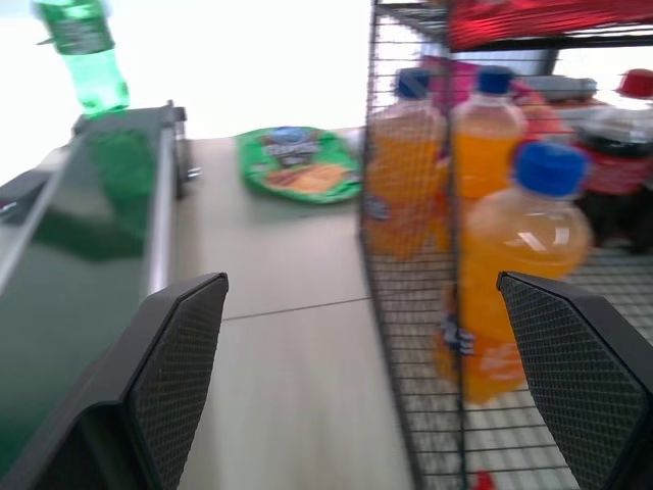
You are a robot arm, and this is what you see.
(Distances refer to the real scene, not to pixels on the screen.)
From point column 635, row 239 to point column 487, row 371 it is 0.260 m.
Weighing point column 635, row 239 against point column 487, row 371 for camera distance, the nearer is point column 487, row 371.
In this image, the depth of point column 170, row 312 is roughly 0.074 m.
